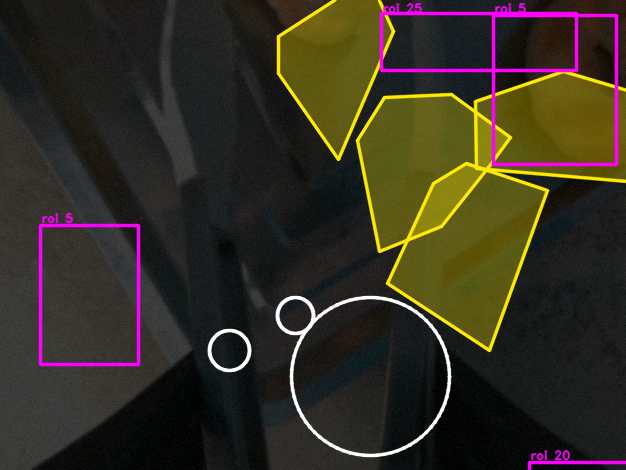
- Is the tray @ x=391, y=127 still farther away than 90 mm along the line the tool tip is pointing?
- Yes.
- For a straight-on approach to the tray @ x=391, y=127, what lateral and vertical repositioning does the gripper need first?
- 36 mm right, 31 mm up.
